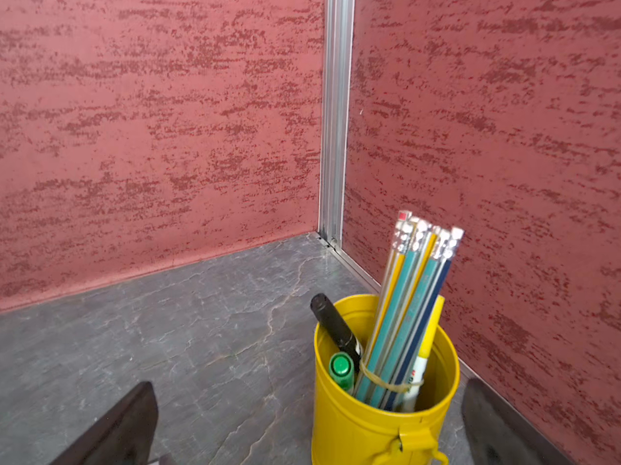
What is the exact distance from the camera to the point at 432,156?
39.8cm

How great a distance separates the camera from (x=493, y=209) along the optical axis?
0.341 metres

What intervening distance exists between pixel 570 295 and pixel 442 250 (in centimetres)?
17.5

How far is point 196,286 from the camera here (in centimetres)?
45.4

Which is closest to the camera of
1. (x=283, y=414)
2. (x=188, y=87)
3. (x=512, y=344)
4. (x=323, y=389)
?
(x=323, y=389)

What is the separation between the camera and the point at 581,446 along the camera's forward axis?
315 millimetres

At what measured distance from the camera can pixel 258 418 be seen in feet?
0.991

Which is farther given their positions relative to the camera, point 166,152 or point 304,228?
point 304,228

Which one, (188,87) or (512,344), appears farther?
(188,87)

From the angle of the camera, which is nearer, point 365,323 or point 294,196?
point 365,323

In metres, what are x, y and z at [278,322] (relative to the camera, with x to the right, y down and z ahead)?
(-0.039, 0.101, 0.401)

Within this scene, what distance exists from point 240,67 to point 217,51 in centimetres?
3.7

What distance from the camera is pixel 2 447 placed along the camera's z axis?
27.4cm

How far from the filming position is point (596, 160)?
0.842 feet

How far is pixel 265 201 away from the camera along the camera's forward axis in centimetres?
55.8

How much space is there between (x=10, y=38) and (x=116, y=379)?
34.6cm

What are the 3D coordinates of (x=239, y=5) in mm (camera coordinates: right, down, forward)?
(-95, -283, 421)

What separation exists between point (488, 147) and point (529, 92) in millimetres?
58

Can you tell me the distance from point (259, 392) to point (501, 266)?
272mm

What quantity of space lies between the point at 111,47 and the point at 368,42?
331 millimetres

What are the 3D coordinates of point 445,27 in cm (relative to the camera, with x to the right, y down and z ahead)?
(14.5, -20.6, 34.6)

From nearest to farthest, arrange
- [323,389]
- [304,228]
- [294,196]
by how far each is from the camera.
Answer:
1. [323,389]
2. [294,196]
3. [304,228]

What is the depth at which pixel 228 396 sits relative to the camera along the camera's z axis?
319 millimetres
